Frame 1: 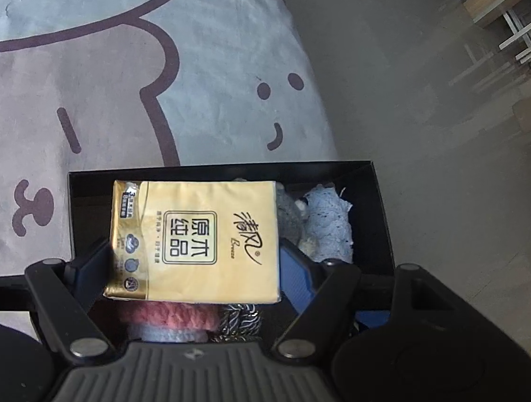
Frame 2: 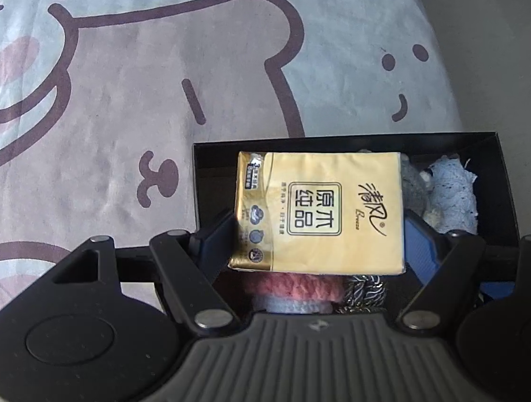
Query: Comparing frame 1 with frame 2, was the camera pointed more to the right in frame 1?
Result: Yes.
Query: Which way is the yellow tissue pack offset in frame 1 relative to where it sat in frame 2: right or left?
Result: Left.
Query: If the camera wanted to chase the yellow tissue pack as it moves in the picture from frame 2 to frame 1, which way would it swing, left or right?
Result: Left.
